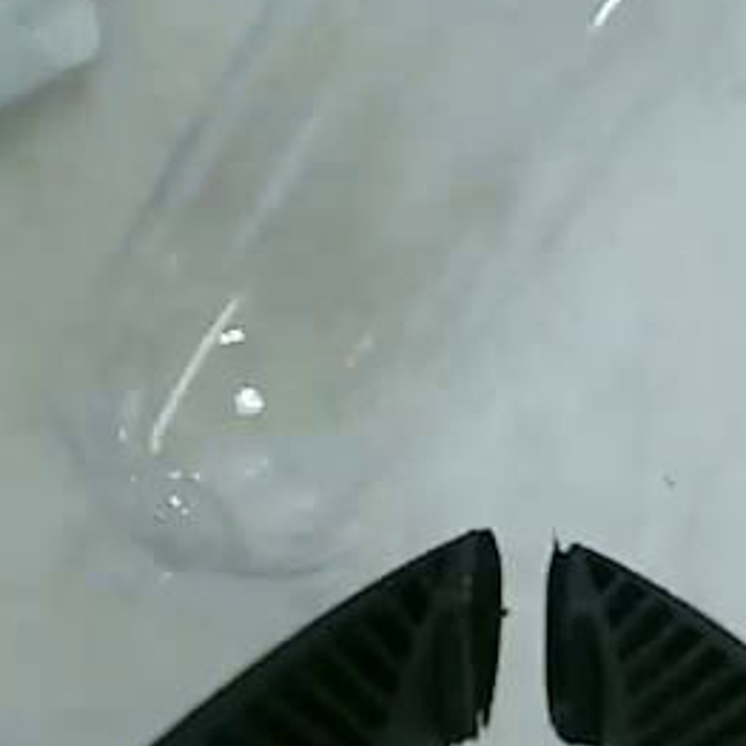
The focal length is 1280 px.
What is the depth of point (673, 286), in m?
0.162
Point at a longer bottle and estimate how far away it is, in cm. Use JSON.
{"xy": [286, 303], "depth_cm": 16.4}
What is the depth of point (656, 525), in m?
0.176
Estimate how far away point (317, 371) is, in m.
0.168
